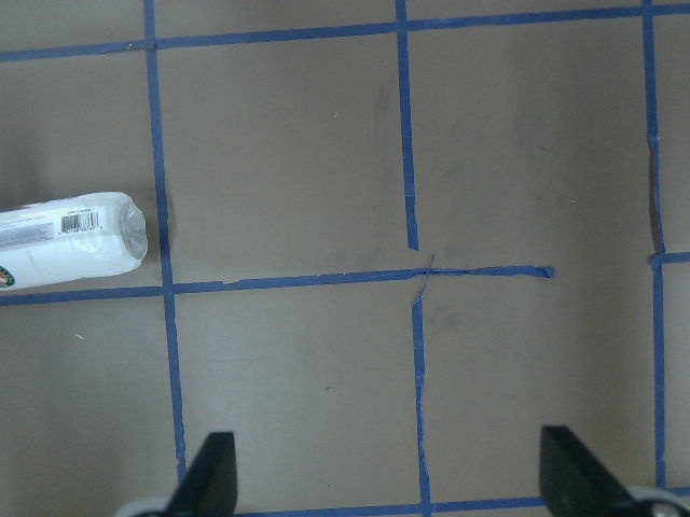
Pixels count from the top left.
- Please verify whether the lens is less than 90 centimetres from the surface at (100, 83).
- Yes.
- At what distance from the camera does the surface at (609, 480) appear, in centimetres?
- I'd estimate 11.4 centimetres.
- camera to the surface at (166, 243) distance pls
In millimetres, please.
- It's about 495 millimetres away.
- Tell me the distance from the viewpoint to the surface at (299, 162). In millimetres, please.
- 488 millimetres, roughly.
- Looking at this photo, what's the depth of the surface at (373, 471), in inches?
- It's 19.9 inches away.
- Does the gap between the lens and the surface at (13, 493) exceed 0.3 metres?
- Yes.
